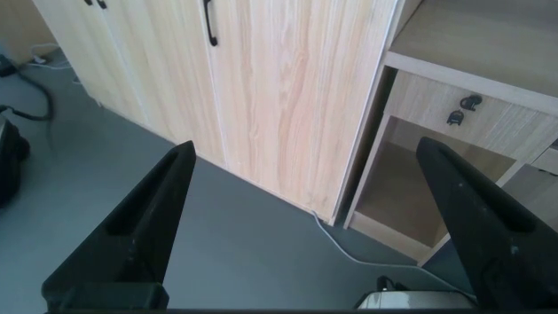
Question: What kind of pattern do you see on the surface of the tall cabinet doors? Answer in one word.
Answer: Woodgrain

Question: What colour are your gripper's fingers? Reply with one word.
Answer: Black

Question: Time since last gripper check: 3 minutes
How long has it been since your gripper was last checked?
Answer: 3 minutes

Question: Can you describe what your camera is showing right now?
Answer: I'm looking down at a room with a row of tall cabinets and an open storage unit beside them. A thin cable runs along the floor near the base of the furniture, and a few partly visible items sit near the edges. My two gripper fingers are in the foreground, one on each side.

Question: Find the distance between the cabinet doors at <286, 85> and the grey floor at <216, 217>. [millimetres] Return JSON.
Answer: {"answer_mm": 647}

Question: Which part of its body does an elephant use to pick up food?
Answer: An elephant picks up food with its trunk.

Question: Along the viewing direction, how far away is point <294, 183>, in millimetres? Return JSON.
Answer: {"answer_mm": 993}

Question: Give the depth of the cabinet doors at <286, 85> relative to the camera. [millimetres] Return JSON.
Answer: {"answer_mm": 722}

